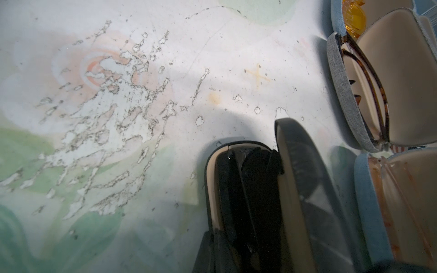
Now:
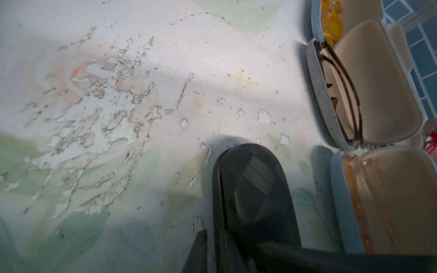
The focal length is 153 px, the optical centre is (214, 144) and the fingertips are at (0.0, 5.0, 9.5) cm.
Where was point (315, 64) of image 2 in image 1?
[337, 59]
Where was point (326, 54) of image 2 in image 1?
[347, 49]
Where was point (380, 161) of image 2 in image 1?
[410, 165]
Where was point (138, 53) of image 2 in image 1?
[153, 47]
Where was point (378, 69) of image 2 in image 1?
[409, 64]
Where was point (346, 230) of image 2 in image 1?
[372, 239]
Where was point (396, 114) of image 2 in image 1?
[429, 113]
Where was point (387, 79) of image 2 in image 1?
[420, 74]
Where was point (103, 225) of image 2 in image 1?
[118, 226]
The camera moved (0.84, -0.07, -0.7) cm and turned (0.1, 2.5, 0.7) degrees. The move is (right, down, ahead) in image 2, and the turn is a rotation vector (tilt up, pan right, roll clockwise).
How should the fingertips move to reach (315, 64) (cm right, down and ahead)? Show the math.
Match in image 1: (337, 59)
Lens distortion: small
Corrected for the turn = (337, 59) rotated by (-0.1, -2.5, -0.7) degrees = (325, 61)
Parallax in x = 325 − 315 = 10 px
Pixels from centre = 325 − 214 = 111 px
Depth = (focal length × move right − pixels from centre × move ahead) / parallax = (153 × 0.84 − 111 × (-0.7)) / 10 = (128.52 − (-77.7)) / 10 = 206.22 / 10 = 20.6 cm
Right of the camera ≈ 13.7 cm
Down from the camera ≈ -10.1 cm
From the fingertips = (right, down, depth) − fingertips = (13.7, -10.1, 20.6) − (0.0, 5.0, 9.5) = (13.7, -15.1, 11.1) cm
If I closed now, would that point be between the fingertips? no
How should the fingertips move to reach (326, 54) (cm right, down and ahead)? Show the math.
Match in image 1: (347, 49)
Lens distortion: small
Corrected for the turn = (347, 49) rotated by (-0.1, -2.5, -0.7) degrees = (334, 51)
Parallax in x = 334 − 326 = 8 px, too small to triangulate
Depth by eye ≈ 21.0 cm
Right of the camera ≈ 15.4 cm
Down from the camera ≈ -11.6 cm
From the fingertips = (right, down, depth) − fingertips = (15.4, -11.6, 21.0) − (0.0, 5.0, 9.5) = (15.4, -16.6, 11.5) cm
If I closed now, would that point be between the fingertips? no
